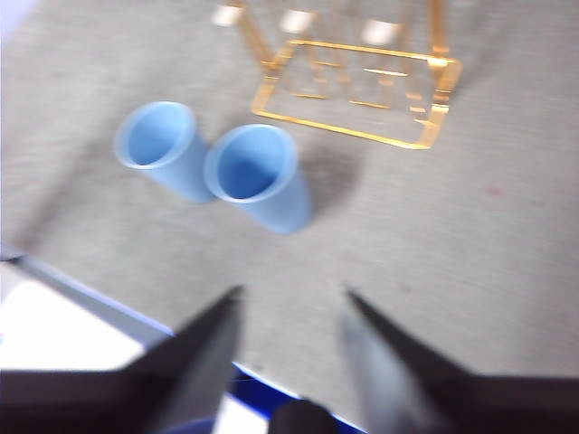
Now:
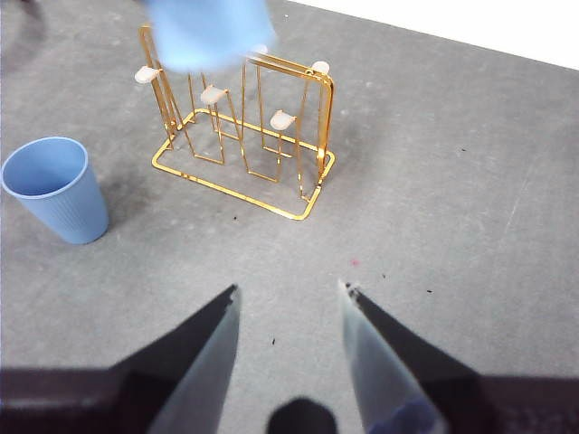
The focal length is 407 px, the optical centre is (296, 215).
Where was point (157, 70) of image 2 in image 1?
[242, 9]
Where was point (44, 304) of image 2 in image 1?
[183, 263]
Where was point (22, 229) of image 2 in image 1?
[152, 196]
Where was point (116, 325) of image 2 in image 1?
[247, 279]
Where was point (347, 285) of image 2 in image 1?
[487, 218]
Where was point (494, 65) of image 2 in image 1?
out of view
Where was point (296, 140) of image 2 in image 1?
[406, 53]
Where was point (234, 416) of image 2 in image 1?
hidden
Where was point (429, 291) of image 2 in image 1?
out of view
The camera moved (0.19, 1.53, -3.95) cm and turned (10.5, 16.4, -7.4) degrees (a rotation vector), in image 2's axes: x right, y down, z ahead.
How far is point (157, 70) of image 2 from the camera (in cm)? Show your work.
Same point in image 1: (242, 9)
Lens distortion: small
Corrected for the turn = (242, 9) rotated by (-10.5, -16.4, 7.4) degrees = (148, 72)
Shift in x = 148 - 157 = -9 px, too small to triangulate
Estimated depth ≈ 43.7 cm
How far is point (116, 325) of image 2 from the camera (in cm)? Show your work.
Same point in image 1: (247, 279)
Lens distortion: small
Corrected for the turn = (247, 279) rotated by (-10.5, -16.4, 7.4) degrees = (101, 352)
Shift in y = 352 - 325 = 27 px
Pixels from centre = 352 - 215 = 137 px
Depth = (focal length × move down - pixels from centre × move ahead) / shift = (407 × 1.53 - 137 × (-3.95)) / 27 = (622.71 - (-541.15)) / 27 = 1163.86 / 27 = 43.1 cm
